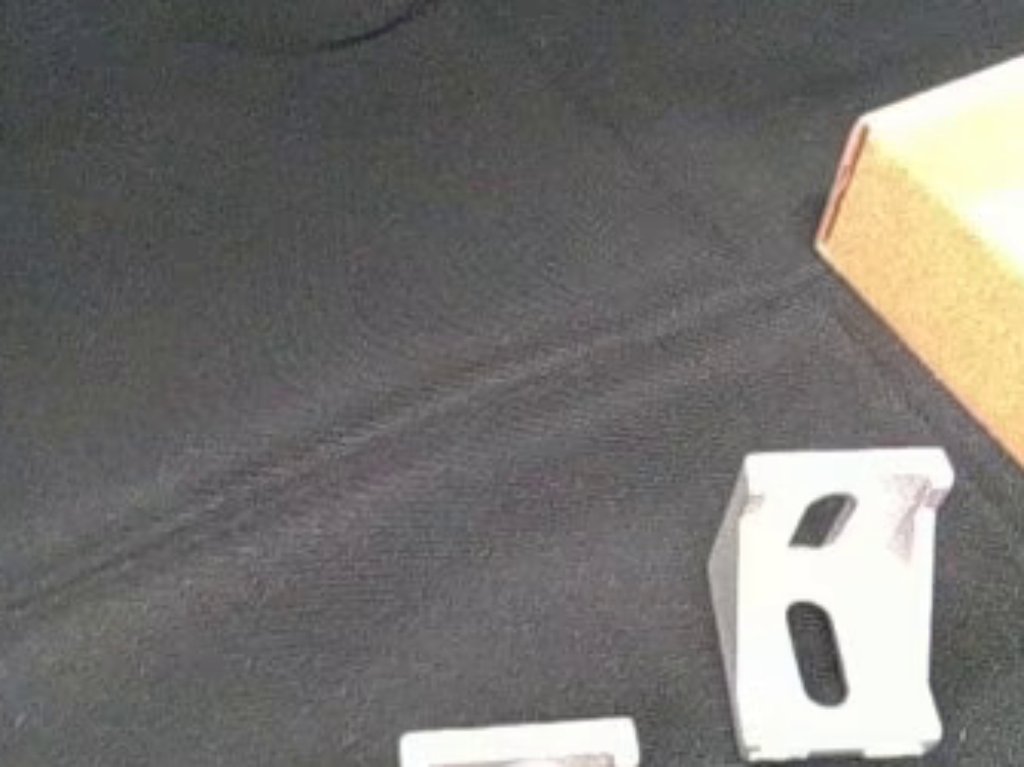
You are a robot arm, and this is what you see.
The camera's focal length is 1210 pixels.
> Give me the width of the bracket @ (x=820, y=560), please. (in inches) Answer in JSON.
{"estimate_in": 1.5}
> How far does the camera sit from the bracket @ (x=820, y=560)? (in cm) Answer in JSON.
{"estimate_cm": 22.9}
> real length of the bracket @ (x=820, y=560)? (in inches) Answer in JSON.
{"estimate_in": 2.1}
